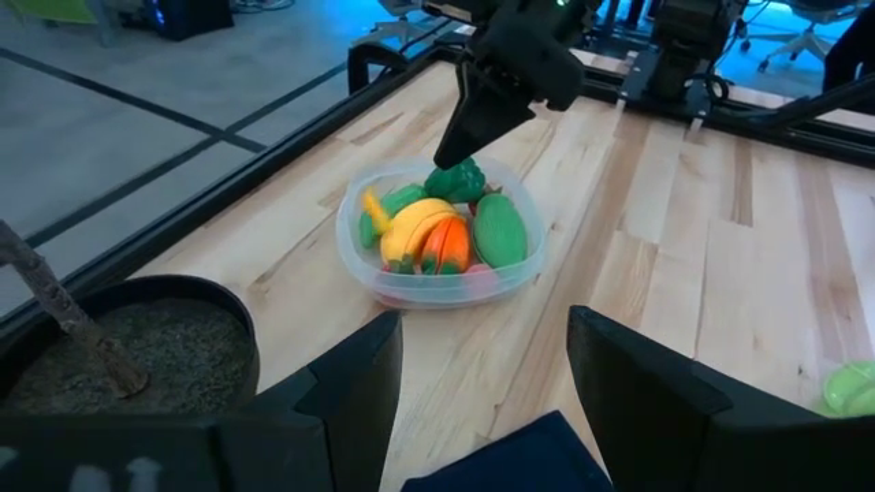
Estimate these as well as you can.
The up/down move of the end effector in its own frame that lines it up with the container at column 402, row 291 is 8.5 centimetres down.
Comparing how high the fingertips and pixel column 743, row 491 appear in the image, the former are higher.
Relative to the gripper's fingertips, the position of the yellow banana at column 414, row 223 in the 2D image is higher.
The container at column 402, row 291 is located 22.3 centimetres from the end effector's fingertips.
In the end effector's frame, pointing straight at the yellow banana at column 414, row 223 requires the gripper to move down.
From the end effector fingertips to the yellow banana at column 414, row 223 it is 28.4 centimetres.
